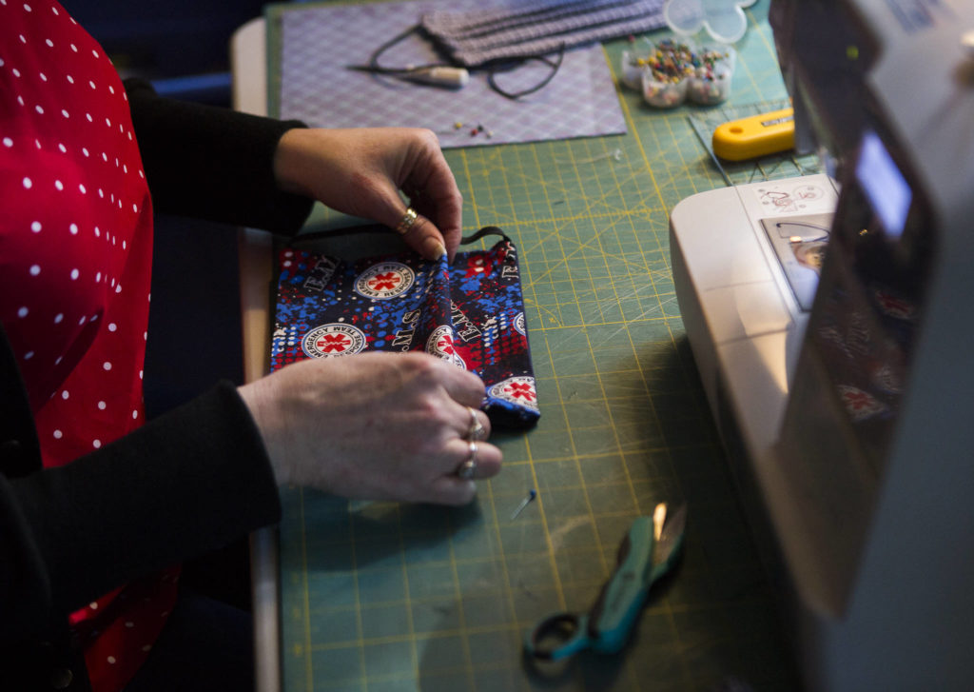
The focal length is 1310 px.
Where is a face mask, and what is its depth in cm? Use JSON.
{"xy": [413, 317], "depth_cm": 104.1}
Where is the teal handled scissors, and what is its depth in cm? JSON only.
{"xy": [615, 594], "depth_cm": 85.1}
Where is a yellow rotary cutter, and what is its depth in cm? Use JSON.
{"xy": [755, 135], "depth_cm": 118.0}
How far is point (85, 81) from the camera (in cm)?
104.4
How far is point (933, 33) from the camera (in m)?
0.743
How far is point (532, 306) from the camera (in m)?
1.068
